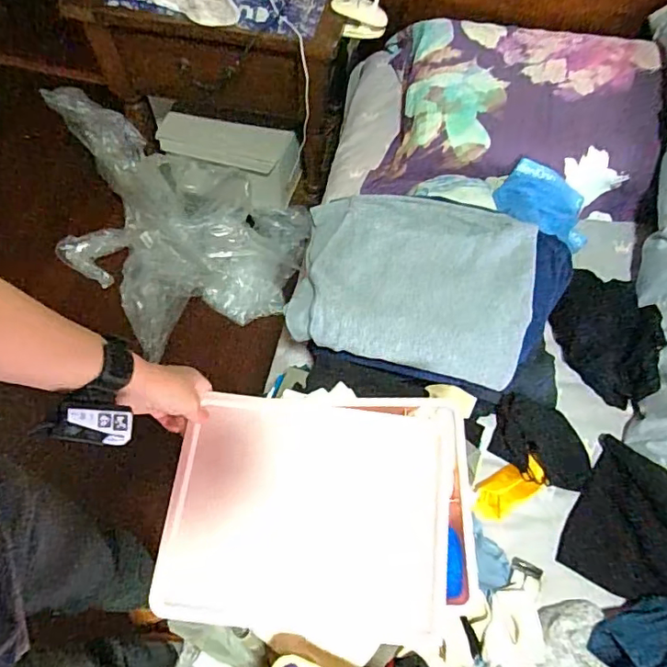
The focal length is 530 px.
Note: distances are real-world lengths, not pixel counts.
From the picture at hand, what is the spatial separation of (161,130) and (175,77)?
6.69 inches

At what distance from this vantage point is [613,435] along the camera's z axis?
0.81m

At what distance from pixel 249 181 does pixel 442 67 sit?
586 mm

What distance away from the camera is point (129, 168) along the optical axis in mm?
1449

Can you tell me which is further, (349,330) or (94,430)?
(349,330)

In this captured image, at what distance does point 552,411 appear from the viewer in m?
0.81

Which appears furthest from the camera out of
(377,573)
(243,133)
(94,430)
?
(243,133)

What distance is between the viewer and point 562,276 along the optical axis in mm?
809

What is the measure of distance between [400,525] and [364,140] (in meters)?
0.78

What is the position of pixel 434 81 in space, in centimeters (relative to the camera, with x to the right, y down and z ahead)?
(19.0, -47.7, 99.6)

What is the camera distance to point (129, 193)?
152.3 centimetres

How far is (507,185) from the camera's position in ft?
3.09

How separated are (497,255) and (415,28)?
628 mm

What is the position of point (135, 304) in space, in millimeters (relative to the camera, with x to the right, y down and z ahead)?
(-540, -79, 1438)

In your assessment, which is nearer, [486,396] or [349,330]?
[349,330]

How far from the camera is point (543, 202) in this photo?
93.4 centimetres

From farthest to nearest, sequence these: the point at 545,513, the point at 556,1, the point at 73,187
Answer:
the point at 73,187 → the point at 556,1 → the point at 545,513

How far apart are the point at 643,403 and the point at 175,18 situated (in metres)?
1.12

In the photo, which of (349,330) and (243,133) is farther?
(243,133)

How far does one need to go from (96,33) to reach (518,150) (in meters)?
0.94

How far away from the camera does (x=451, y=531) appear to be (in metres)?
0.61

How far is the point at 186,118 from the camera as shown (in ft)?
4.46

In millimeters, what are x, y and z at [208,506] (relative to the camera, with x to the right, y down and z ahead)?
(-143, 198, 602)
